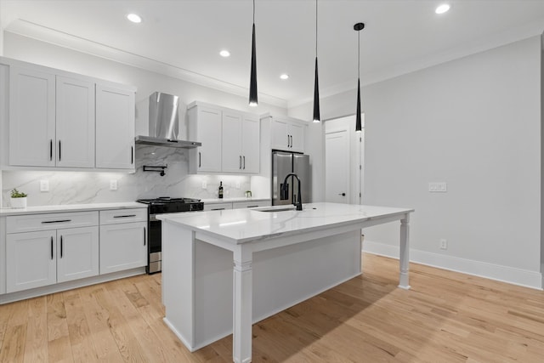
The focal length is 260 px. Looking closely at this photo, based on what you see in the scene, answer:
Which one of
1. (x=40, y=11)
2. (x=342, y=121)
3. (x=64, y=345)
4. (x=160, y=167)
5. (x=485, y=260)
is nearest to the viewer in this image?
(x=64, y=345)

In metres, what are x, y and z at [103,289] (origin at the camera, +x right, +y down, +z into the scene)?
(-1.81, 1.16, 2.82)

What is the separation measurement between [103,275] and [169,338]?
64.7 inches

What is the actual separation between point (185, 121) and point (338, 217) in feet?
10.0

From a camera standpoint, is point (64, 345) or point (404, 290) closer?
point (64, 345)

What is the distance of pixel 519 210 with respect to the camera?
2.94m

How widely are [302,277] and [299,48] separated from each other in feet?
9.13

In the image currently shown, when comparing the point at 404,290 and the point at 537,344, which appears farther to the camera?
the point at 404,290

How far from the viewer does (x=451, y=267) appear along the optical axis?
11.3ft

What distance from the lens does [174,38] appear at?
3.15 meters

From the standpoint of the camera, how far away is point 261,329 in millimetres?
2035

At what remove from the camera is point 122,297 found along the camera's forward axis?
262 centimetres

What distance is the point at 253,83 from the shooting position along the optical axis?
2023mm

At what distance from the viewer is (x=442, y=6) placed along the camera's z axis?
2543 mm

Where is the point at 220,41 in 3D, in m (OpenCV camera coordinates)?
(-0.63, -1.72, 3.23)

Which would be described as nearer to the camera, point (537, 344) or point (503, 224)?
point (537, 344)

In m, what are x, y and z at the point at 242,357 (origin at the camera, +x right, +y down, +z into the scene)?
(-0.16, 0.97, 1.45)

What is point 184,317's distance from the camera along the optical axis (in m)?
1.86

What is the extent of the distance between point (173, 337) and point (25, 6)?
10.9 feet

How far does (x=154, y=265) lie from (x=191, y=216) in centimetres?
168

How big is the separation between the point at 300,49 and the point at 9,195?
12.4 ft

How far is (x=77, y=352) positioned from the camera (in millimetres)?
1741

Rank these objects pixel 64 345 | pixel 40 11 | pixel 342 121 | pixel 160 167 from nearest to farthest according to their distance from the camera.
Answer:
pixel 64 345 < pixel 40 11 < pixel 160 167 < pixel 342 121
